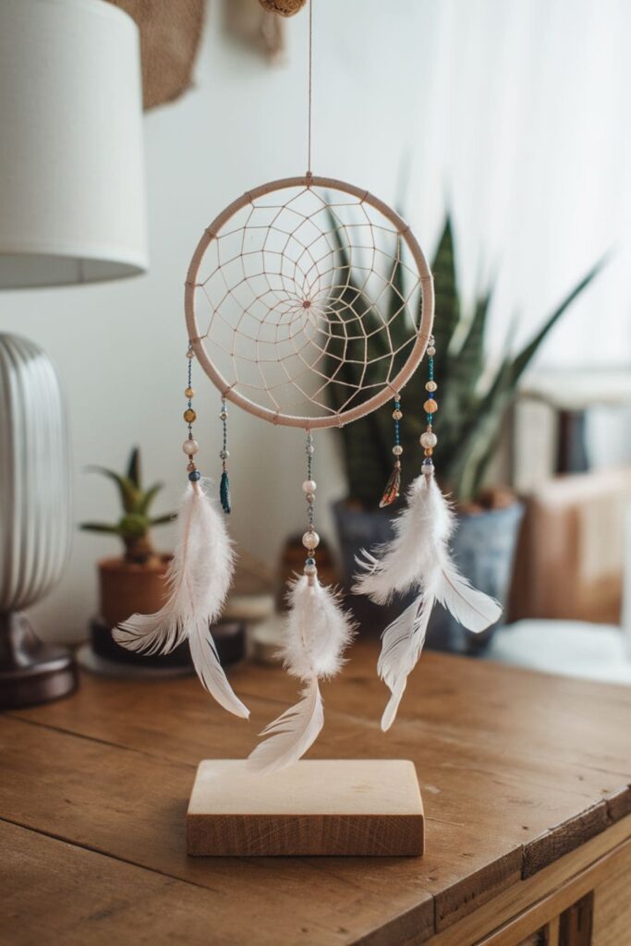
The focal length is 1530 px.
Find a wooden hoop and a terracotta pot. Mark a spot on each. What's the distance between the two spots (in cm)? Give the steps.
Wooden hoop: pixel (419, 335), depth ≈ 98.4 cm
Terracotta pot: pixel (130, 588), depth ≈ 133.3 cm
Offset in the image plane ≈ 29.7 cm
Depth offset = 133.3 - 98.4 = 34.9 cm
Total distance = sqrt(offset in the image plane^2 + depth offset^2) = sqrt(29.7^2 + 34.9^2) = 45.8 cm
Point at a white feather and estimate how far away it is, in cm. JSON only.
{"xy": [425, 576], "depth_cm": 99.7}
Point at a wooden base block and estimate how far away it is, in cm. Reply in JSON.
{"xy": [306, 810], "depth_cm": 97.0}
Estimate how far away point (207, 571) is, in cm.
99.9
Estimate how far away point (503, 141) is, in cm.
199.6
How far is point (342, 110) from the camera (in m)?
1.748
